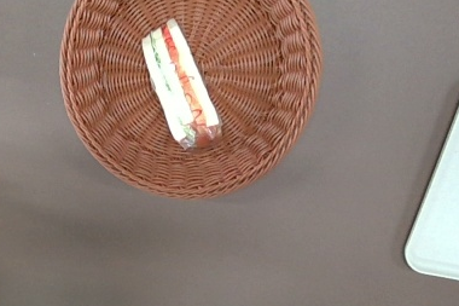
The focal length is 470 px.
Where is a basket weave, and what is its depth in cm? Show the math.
Pixel: (242, 13)
Edge pixels: (60, 62), (320, 62)
Apparent span = 320 - 60 = 260 px
Real span ≈ 29.0 cm
Depth = focal length · real span / apparent span = 470 · 29.0 / 260 = 52.4 cm
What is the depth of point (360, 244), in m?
0.636
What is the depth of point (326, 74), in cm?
56.7
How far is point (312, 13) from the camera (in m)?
0.494
